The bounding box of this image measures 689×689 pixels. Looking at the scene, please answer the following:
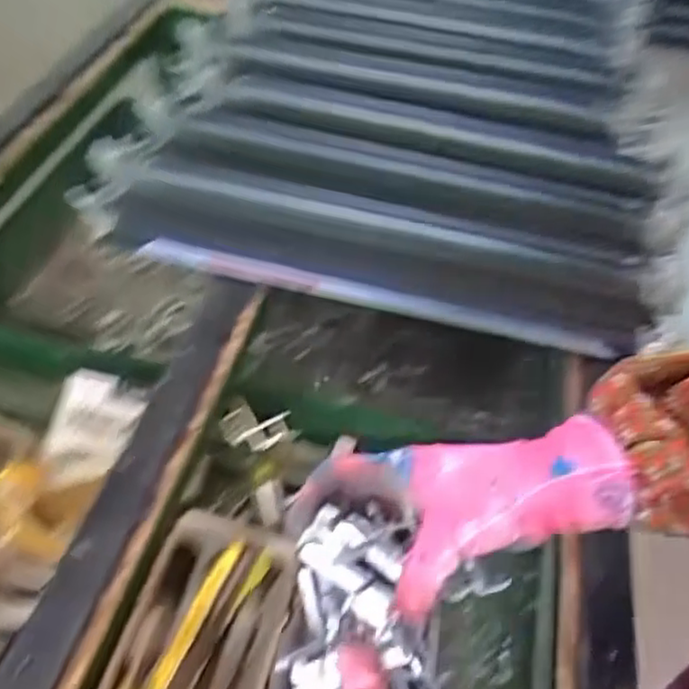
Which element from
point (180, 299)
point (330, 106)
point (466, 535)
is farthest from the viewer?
point (180, 299)

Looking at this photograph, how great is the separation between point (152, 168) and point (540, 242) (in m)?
0.368

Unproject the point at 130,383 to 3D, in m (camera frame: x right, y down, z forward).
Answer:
(-0.207, 0.037, 0.664)

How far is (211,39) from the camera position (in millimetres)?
796

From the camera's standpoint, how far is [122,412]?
0.646 m

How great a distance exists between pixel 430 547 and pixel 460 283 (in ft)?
1.037

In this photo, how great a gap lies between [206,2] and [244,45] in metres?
0.313

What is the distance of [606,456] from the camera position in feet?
1.132

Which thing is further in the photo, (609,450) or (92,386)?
(92,386)

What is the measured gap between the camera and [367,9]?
0.854 meters

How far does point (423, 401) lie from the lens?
0.819 meters

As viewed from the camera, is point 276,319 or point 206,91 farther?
point 276,319

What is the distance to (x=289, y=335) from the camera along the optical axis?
0.848m

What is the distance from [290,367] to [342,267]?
242mm

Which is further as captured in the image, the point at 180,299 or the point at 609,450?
the point at 180,299

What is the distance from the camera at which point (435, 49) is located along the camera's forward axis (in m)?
0.809

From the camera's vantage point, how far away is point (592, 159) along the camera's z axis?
0.695 m

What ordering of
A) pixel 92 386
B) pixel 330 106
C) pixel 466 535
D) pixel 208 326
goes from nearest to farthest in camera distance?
pixel 466 535 < pixel 208 326 < pixel 92 386 < pixel 330 106

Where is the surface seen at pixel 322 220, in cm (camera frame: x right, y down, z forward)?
(-2.0, -11.3, 62.4)

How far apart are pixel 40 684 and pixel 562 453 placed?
32.6 cm

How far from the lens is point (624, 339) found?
570 mm

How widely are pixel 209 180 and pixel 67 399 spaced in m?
0.243

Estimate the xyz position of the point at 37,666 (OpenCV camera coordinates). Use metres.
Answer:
(-0.182, 0.191, 0.408)
